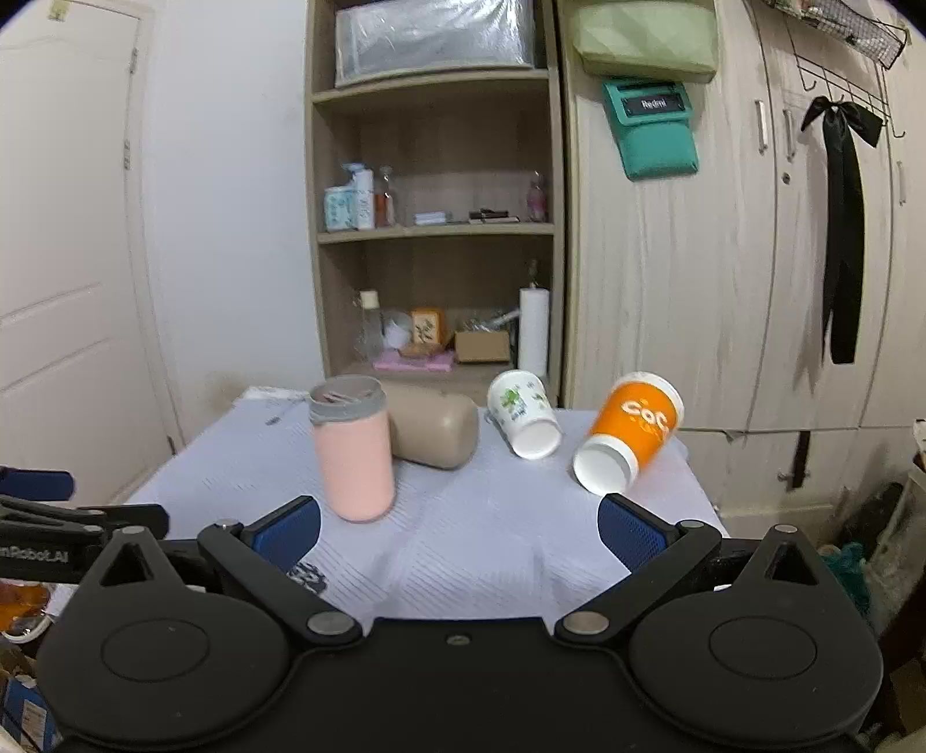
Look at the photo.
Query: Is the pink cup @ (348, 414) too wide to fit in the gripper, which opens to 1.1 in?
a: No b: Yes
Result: b
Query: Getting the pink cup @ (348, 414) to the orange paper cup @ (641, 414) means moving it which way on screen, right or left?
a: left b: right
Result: b
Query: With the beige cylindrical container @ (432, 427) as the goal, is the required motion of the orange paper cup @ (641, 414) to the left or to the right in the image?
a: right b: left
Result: b
